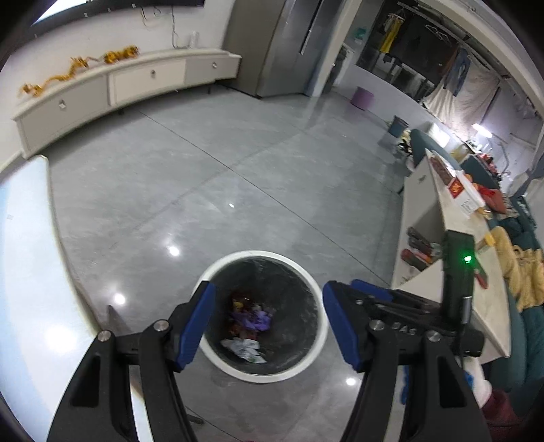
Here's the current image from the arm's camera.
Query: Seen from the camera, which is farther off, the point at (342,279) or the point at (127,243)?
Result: My answer is the point at (342,279).
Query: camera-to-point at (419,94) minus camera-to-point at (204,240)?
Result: 1576 mm more distance.
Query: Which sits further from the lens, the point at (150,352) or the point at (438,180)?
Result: The point at (438,180), it's more distant.
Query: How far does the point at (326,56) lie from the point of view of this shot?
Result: Looks like 1737 mm.
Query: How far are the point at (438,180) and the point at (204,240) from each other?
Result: Straight line: 1001 mm.
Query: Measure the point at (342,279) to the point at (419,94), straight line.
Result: Roughly 3641 mm in a straight line.
